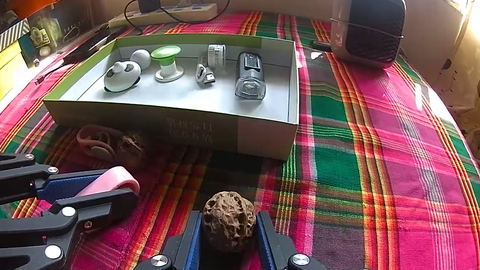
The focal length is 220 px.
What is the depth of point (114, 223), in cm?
12.8
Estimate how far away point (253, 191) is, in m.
0.142
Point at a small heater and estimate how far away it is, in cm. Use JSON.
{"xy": [368, 19], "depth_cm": 20.5}
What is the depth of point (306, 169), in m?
0.150
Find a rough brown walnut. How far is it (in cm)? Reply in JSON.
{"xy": [229, 219], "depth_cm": 10.4}
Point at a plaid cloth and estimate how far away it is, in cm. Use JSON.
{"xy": [380, 186], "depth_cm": 13.9}
